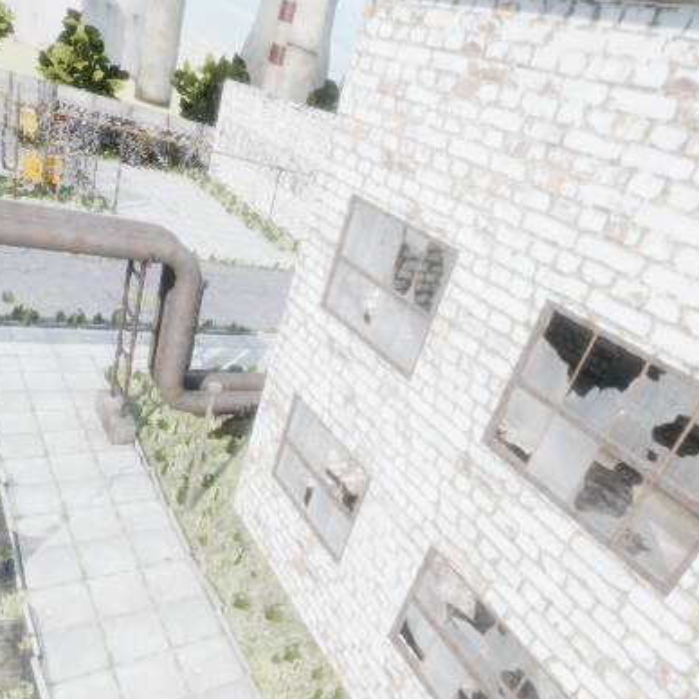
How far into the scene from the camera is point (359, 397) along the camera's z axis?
9.95 meters

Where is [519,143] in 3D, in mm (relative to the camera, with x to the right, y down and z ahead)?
(2150, -2553, 7458)

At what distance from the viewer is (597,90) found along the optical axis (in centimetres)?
664

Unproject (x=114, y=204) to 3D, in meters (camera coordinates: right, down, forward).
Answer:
(-12.95, -7.85, 33.14)

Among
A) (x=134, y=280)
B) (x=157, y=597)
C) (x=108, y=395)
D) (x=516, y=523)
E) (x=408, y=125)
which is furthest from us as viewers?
(x=134, y=280)

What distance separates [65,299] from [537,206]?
62.8ft

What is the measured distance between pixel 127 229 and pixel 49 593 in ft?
25.8

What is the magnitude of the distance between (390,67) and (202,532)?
9936 mm

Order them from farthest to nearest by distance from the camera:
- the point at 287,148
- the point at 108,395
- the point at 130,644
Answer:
the point at 287,148 → the point at 108,395 → the point at 130,644

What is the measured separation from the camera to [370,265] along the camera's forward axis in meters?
12.3

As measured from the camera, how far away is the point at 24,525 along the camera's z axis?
1150 cm

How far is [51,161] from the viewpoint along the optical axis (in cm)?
3207

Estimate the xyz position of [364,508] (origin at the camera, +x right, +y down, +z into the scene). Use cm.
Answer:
(28, 278, 975)

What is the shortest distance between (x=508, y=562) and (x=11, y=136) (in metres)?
48.0

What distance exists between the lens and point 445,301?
838cm

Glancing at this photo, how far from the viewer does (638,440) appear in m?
12.7

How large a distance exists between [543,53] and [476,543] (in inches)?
247

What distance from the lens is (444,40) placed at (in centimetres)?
858

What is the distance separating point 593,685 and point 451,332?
188 inches

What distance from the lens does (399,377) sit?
9.14 metres

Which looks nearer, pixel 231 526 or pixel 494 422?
pixel 494 422

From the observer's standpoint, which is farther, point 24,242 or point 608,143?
point 24,242

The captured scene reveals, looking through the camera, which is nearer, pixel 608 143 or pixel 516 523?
pixel 608 143
